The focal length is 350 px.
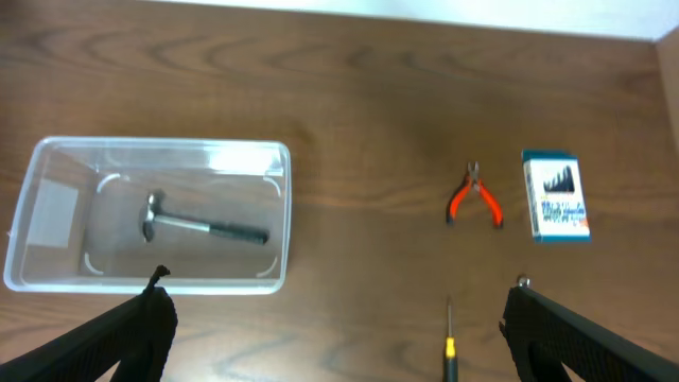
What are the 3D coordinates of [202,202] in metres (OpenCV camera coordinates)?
(-0.200, 0.019, 0.513)

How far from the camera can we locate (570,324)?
0.071 m

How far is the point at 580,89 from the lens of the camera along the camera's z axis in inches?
23.21

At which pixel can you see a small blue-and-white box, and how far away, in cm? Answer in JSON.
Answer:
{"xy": [556, 197], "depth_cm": 51.7}

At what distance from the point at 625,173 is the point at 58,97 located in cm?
92.1

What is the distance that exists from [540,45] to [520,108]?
138mm

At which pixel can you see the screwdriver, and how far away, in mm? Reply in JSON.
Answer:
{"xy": [450, 344], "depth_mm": 468}

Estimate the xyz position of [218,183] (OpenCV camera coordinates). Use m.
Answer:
(-0.179, -0.010, 0.521)

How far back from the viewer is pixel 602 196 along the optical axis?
542 millimetres

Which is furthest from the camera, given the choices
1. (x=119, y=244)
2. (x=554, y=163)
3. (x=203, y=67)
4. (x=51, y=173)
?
(x=203, y=67)

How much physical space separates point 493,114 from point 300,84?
0.324 meters

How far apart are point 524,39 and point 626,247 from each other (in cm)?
38.3

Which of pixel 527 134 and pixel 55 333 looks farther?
pixel 527 134

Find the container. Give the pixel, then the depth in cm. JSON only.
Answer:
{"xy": [32, 202], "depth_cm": 41.1}

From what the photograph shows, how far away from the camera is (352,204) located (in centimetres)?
52.2

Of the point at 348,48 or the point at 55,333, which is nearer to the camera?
the point at 55,333

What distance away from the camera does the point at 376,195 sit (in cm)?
52.7

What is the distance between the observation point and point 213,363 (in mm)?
460

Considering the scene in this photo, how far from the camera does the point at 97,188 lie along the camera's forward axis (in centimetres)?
51.1

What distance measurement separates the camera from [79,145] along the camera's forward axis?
0.430 meters
